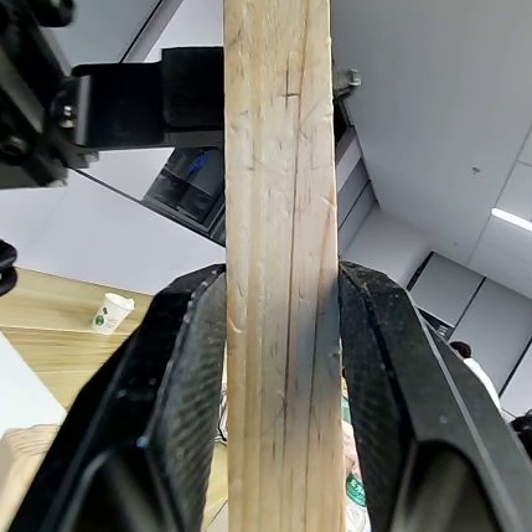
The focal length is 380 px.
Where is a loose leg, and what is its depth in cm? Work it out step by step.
Position in the image: (280, 138)
Edge pixels: (227, 250), (336, 248)
Apparent size = sqrt((336 - 227)^2 + (250 - 248)^2) = 109 px
Real size: about 2.8 cm
Distance from the camera = focal length * real size / apparent size = 380 * 2.8 / 109 = 9.8 cm
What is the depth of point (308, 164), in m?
0.100
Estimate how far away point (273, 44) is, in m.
0.103
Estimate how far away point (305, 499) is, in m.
0.095
